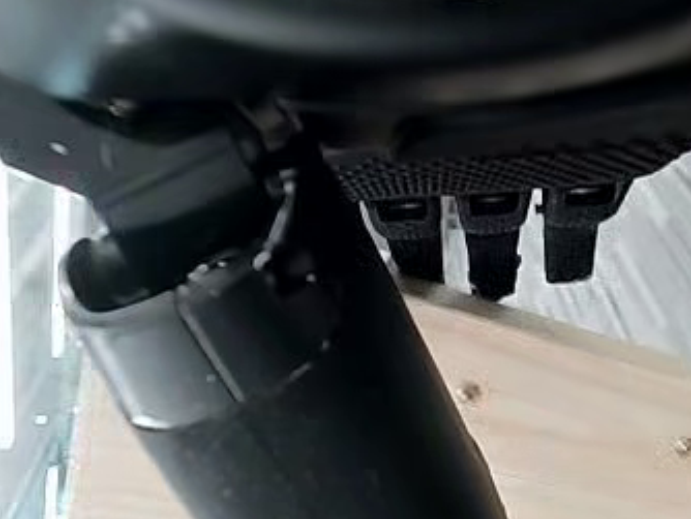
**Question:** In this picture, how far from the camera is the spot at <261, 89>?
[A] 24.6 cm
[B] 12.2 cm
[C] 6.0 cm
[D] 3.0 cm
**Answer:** C

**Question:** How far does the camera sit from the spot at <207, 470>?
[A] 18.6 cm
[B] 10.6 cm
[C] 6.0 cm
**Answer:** C

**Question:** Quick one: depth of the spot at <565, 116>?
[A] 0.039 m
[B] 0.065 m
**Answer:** B

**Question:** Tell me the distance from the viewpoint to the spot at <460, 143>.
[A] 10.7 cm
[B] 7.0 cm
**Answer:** B

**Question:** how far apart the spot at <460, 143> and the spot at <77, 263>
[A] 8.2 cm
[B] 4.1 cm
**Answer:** B

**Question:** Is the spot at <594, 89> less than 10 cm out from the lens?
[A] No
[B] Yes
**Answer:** B

